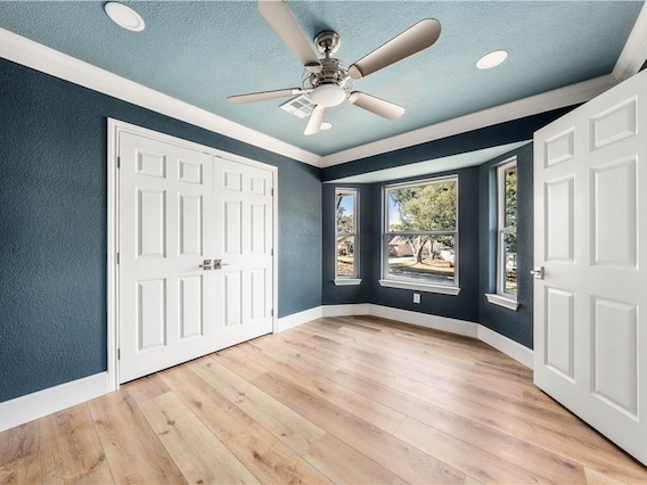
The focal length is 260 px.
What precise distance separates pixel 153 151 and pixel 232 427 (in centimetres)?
233

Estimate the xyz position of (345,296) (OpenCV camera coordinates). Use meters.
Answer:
(0.35, 0.87, 4.29)

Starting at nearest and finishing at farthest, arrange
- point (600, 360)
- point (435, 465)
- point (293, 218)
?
point (435, 465), point (600, 360), point (293, 218)

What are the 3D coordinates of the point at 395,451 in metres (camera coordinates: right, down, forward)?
(0.41, 1.19, 1.52)

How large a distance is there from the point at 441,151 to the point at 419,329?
2.29 meters

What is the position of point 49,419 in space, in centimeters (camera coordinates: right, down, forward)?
(-187, 121, 177)

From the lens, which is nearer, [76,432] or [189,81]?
[76,432]

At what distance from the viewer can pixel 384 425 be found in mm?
1730

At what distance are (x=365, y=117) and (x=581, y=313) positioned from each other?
2.44 meters

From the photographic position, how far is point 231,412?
185 cm

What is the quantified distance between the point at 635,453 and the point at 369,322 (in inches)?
104

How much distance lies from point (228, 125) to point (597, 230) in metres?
3.27

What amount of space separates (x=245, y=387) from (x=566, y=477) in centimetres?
204

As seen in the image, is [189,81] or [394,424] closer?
[394,424]

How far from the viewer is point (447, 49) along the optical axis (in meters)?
1.80

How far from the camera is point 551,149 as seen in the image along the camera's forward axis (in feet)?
6.82

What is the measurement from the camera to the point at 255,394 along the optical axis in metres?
2.08

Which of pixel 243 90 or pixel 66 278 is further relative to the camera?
pixel 243 90

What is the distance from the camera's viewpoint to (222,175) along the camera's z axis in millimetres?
2904

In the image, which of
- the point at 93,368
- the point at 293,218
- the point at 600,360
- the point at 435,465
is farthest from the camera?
the point at 293,218

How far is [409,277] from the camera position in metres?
4.10

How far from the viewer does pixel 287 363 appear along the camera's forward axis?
2.60 m

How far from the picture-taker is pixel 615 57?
6.20 feet
